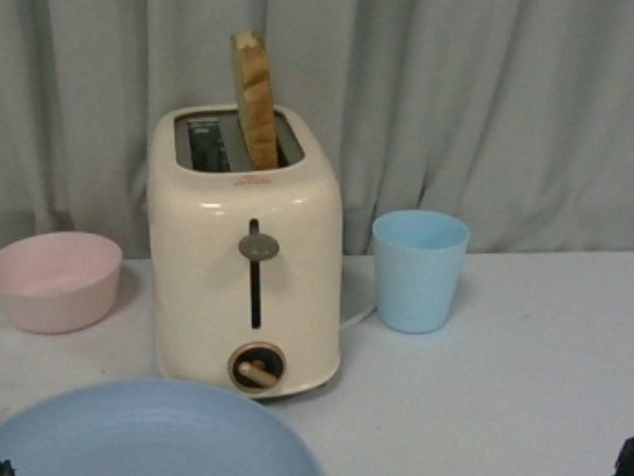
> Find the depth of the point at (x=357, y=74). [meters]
0.635 m
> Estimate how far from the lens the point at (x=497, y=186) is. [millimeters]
699 mm
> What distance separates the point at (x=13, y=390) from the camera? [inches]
20.4 in
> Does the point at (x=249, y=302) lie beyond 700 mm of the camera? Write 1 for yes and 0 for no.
0
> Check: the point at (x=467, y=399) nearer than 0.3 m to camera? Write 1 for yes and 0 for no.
0
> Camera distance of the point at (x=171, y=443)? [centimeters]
46.5 cm
